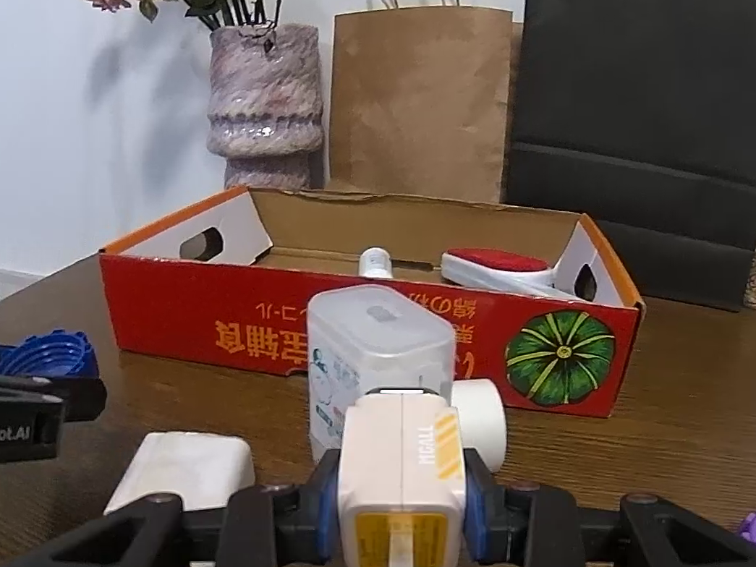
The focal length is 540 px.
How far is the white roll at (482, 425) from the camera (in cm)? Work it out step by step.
Physical span ~ 4.2 cm
Opposite edges: (470, 379), (495, 471)
Span in pixels = sqrt((495 - 470)**2 + (471 - 379)**2) = 95 px
Distance from the camera = focal length * physical span / span in pixels = 540 * 4.2 / 95 = 23.9 cm
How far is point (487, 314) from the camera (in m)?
0.27
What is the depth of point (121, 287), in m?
0.31
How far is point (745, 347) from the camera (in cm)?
38.9
